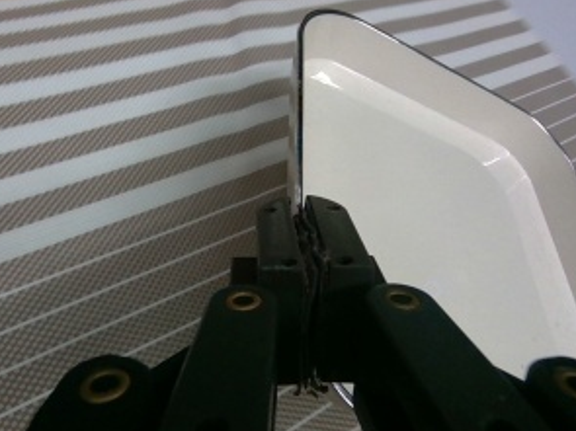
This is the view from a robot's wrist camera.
Operator: How far do you reckon the spot at pixel (x=137, y=303) is from the spot at pixel (x=178, y=197)? [cm] Number only.
Robot: 4.8
Operator: Report the depth value at the spot at pixel (x=178, y=197). [cm] Number only.
Robot: 17.9
Operator: Range to the spot at pixel (x=137, y=303)? [cm] Number only.
Robot: 15.6
Operator: Which has more distance from the camera: the spot at pixel (x=250, y=240) or the spot at pixel (x=477, y=199)?
Robot: spot at pixel (x=477, y=199)
Operator: How far into the scene is the spot at pixel (x=535, y=211), counting from the camera? [cm] Number only.
Robot: 22.1
